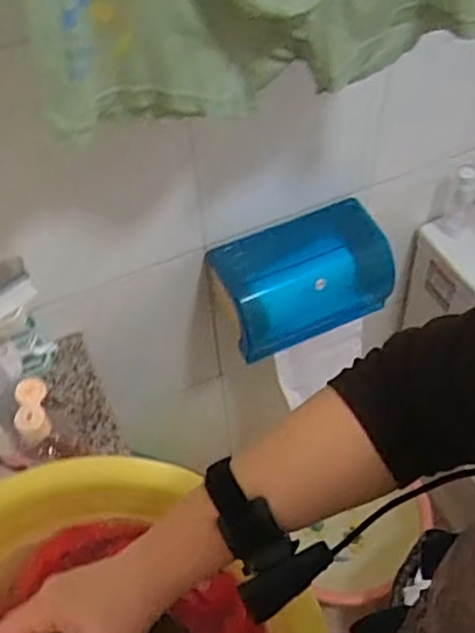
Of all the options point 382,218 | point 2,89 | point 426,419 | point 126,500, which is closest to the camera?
point 426,419

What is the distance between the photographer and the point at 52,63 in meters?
0.451

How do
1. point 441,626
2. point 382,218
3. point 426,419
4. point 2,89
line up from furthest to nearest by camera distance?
point 382,218 > point 2,89 > point 426,419 > point 441,626

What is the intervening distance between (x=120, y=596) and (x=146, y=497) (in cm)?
20.2

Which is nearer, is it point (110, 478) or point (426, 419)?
point (426, 419)

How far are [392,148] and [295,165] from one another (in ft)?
0.487

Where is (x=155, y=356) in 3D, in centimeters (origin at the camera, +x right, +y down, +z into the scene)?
(-14.0, 6.9, 112.8)

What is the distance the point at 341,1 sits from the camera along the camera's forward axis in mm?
501

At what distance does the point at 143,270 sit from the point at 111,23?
0.544 meters

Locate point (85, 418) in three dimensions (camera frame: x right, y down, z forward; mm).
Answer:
(-192, 129, 833)

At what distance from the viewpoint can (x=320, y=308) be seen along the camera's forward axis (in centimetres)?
89.5

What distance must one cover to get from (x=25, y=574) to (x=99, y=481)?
0.118 meters

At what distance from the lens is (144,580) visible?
0.422 metres

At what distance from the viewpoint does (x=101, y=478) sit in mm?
607

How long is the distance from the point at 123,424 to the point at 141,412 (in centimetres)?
4.1

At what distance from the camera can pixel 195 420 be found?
4.062 feet

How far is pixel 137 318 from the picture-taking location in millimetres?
1064

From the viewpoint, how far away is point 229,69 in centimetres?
51.7

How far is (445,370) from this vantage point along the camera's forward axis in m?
0.404

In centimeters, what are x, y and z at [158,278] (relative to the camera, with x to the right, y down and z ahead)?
(-11.8, -5.6, 99.7)

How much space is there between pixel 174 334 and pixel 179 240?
0.717 feet

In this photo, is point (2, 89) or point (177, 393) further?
point (177, 393)

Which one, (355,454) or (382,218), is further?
(382,218)
